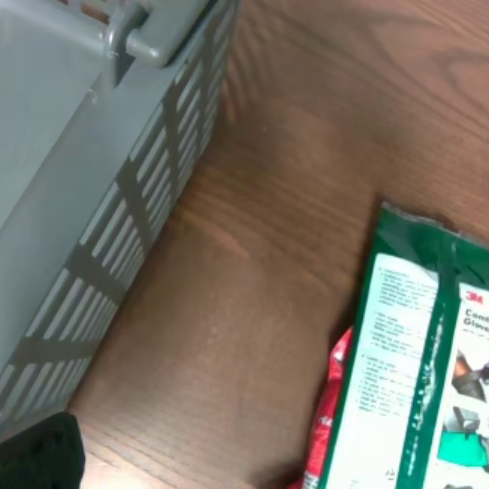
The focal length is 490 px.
Input: Along the gripper's forward direction, how far do the fingertips have left to the green package near (406, 486)?
[A] 16.1 cm
[B] 5.6 cm
[C] 9.5 cm
Output: A
Input: Tell me whether the green package near (406, 486) sits left of the fingers.
[A] Yes
[B] No
Output: B
Input: Vertical offset of the green package near (406, 486) w.r.t. gripper axis, gripper frame.
[A] down by 20.6 cm
[B] up by 20.6 cm
Output: A
